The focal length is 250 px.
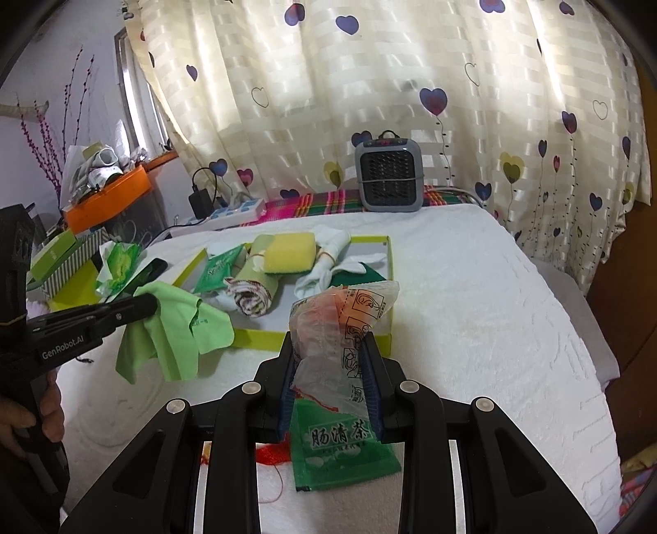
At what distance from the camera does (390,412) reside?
0.068m

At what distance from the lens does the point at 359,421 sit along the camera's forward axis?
0.151 m

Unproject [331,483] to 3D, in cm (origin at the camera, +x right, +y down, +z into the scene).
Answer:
(0.3, 13.9, 12.7)

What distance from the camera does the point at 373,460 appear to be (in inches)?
5.24

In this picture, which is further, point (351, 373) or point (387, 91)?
point (387, 91)

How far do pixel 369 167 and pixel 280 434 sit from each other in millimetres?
417

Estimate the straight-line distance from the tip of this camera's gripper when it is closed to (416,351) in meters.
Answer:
0.112

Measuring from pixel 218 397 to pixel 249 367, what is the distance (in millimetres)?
43

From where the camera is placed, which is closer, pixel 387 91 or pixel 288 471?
pixel 288 471

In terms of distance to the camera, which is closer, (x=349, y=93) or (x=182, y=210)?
(x=349, y=93)

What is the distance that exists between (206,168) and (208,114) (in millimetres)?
135

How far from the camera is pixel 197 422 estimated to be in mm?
61

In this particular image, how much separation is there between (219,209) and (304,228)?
11.10 inches

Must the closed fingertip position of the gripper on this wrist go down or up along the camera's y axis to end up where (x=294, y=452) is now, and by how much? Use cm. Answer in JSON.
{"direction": "down", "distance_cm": 8.8}

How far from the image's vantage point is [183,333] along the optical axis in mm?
172

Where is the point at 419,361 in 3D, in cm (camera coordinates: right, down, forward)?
(7.9, 7.3, 19.6)

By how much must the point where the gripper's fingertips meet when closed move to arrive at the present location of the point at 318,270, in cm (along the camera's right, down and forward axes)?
(-0.9, -4.2, 11.6)

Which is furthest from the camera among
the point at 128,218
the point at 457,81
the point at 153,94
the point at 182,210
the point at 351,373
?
the point at 182,210

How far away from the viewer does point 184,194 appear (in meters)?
0.617

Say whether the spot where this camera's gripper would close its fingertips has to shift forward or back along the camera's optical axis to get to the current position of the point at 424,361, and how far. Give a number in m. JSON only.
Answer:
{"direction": "forward", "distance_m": 0.066}

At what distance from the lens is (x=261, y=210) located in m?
0.550

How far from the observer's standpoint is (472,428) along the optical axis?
0.182 ft

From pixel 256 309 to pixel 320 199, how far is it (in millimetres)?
369

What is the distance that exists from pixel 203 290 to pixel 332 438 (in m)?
0.223

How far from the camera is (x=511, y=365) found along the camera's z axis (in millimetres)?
166

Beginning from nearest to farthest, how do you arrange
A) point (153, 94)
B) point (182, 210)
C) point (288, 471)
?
point (288, 471) < point (153, 94) < point (182, 210)

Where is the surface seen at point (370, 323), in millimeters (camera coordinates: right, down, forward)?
(19, 21, 110)
